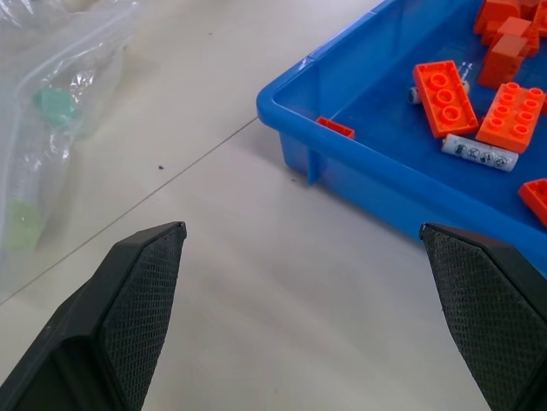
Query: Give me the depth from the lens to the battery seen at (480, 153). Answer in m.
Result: 0.224 m, roughly.
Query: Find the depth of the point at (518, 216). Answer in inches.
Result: Its depth is about 8.1 in.
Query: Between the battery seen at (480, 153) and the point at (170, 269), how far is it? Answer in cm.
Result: Straight line: 21.8 cm.
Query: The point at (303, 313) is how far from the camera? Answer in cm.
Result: The point at (303, 313) sits about 18.4 cm away.
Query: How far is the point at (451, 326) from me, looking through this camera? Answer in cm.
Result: 8.4 cm or so.
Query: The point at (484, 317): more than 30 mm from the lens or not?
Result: yes
